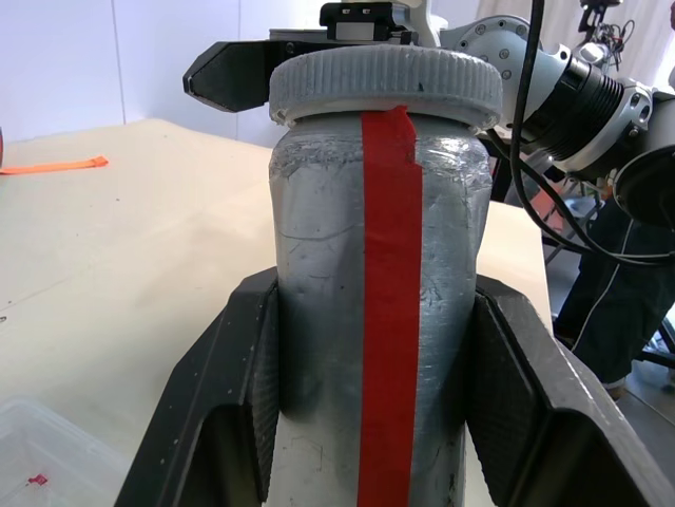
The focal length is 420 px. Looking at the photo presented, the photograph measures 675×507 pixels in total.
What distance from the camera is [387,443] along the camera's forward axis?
7.1 centimetres

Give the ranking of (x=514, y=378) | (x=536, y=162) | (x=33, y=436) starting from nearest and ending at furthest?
(x=514, y=378) < (x=33, y=436) < (x=536, y=162)

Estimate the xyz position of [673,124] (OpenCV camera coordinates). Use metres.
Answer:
(0.191, -0.074, 0.233)

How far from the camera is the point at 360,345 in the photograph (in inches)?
2.74

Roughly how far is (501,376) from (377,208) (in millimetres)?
33

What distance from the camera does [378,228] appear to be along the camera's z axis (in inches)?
2.70

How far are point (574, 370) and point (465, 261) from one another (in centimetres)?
2.4

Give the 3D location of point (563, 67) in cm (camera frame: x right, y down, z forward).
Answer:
(13.0, -10.8, 23.6)

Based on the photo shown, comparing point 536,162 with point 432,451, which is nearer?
point 432,451

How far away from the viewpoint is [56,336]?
0.933ft

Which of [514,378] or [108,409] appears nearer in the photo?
[514,378]

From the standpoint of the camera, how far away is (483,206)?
7.8 cm

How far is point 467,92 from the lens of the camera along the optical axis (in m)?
0.071

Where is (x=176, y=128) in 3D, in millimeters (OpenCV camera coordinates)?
(-320, -254, 830)

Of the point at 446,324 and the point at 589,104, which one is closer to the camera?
the point at 446,324

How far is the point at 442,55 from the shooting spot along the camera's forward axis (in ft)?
0.225

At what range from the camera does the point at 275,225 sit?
0.277 feet

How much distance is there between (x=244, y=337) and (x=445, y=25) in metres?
0.245

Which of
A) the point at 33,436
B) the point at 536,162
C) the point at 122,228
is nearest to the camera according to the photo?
the point at 33,436

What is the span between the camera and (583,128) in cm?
24.5

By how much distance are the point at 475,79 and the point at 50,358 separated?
0.301m

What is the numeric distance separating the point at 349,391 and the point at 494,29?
0.779 feet

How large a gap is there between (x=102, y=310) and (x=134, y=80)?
63.9 centimetres
